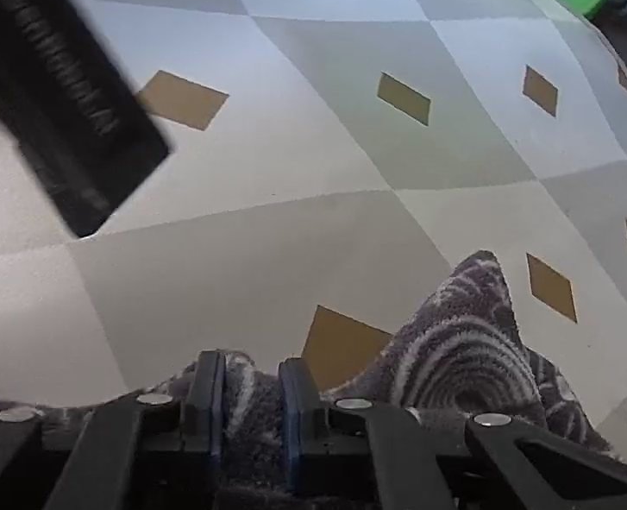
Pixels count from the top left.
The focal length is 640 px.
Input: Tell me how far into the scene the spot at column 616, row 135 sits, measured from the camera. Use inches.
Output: 24.1 in
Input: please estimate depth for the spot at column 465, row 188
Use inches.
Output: 16.5 in
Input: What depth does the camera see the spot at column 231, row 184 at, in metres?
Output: 0.307 m
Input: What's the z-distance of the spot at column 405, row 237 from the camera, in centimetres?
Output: 33.9 cm
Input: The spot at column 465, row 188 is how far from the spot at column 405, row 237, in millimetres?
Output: 103 mm
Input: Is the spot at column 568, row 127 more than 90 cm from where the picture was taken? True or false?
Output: false
